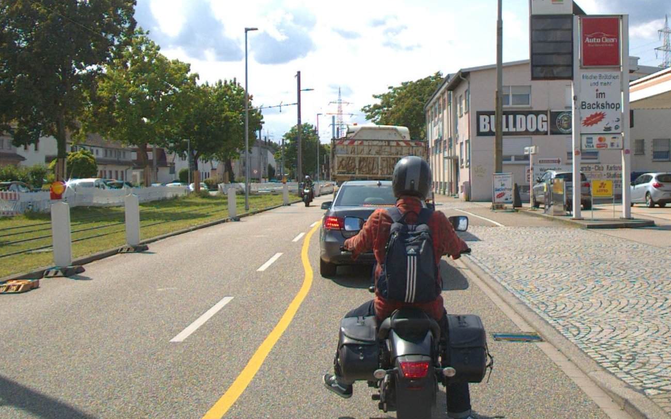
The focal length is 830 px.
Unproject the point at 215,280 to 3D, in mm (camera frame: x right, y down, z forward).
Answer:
(-1815, 1033, 12861)

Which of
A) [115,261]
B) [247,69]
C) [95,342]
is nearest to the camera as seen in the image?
[95,342]

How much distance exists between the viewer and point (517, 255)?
16012mm

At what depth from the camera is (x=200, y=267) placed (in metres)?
14.9

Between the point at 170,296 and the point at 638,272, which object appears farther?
the point at 638,272

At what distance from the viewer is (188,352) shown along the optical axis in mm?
7560

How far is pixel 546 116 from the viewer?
48.9 m

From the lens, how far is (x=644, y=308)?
930cm

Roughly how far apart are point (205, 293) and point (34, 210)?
27.3 m

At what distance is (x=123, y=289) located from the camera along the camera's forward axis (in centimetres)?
1232

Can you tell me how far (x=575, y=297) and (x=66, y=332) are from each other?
5987mm

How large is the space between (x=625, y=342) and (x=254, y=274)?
717 centimetres

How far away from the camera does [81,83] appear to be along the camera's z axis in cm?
4511

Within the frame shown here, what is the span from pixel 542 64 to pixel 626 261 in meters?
12.4

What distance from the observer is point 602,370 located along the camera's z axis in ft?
21.5

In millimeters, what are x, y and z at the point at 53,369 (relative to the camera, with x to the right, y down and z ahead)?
(-2329, 1261, 7158)

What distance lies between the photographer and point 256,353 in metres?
7.54

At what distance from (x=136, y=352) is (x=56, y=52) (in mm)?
33927

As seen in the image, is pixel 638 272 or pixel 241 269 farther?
pixel 241 269

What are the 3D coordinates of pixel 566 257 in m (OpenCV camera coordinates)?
(4.19, 0.84, 14.92)

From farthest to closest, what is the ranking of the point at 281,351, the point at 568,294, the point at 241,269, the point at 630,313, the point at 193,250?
the point at 193,250 → the point at 241,269 → the point at 568,294 → the point at 630,313 → the point at 281,351

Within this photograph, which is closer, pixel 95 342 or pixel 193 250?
pixel 95 342

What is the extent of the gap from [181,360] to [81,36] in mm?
35530
